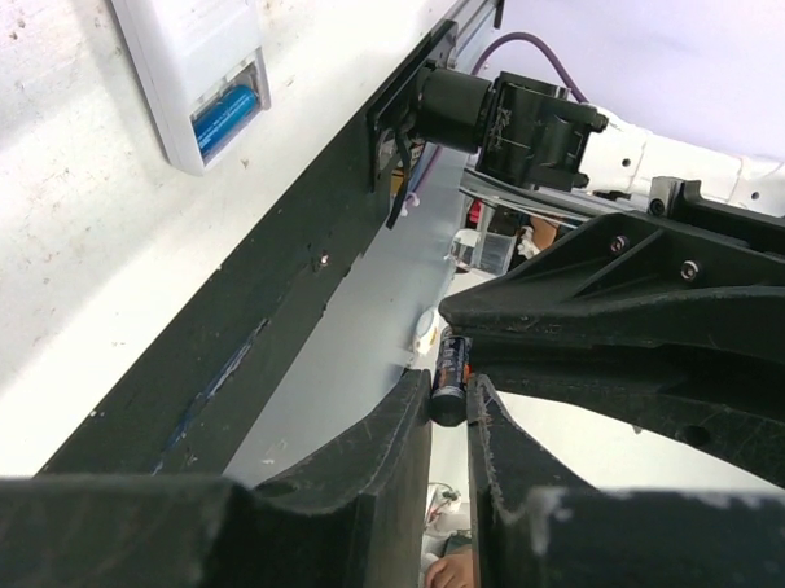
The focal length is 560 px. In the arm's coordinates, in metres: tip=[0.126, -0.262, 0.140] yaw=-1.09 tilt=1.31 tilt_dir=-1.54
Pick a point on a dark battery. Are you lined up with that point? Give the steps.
Dark battery: at (450, 376)
Where the gripper would land if lowered vertically: (9, 247)
Error right in the picture ≈ 0.001 m
Error up in the picture ≈ 0.003 m
Picture right, in the arm's axes = (cos(yaw), sin(yaw)) = (cos(-1.09), sin(-1.09)) = (0.462, -0.887)
Picture up, in the arm's axes = (-sin(yaw), cos(yaw)) = (0.887, 0.462)
Move = error right × picture right + error up × picture up = 0.001 × (0.462, -0.887) + 0.003 × (0.887, 0.462) = (0.003, 0.000) m
Target = tip + move = (0.126, -0.262) + (0.003, 0.000) = (0.129, -0.262) m
Length of the move = √(0.003² + 0.000²) = 0.003 m
Lined up (within 0.02 m)? 0.003 < 0.02, so yes
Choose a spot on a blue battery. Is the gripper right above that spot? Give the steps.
Blue battery: at (218, 122)
Where the gripper would land if lowered vertically: (9, 247)
Error right in the picture ≈ 0.075 m
Error up in the picture ≈ -0.040 m (as if seen from straight overhead; perspective puts the point's pixel above the landing spot)
Picture right, in the arm's axes = (cos(yaw), sin(yaw)) = (cos(-1.09), sin(-1.09)) = (0.462, -0.887)
Picture up, in the arm's axes = (-sin(yaw), cos(yaw)) = (0.887, 0.462)
Move = error right × picture right + error up × picture up = 0.075 × (0.462, -0.887) + (-0.040) × (0.887, 0.462) = (-0.001, -0.085) m
Target = tip + move = (0.126, -0.262) + (-0.001, -0.085) = (0.125, -0.347) m
Length of the move = √((-0.001)² + (-0.085)²) = 0.085 m
Lined up (within 0.02 m)? 0.085 ≥ 0.02, so no
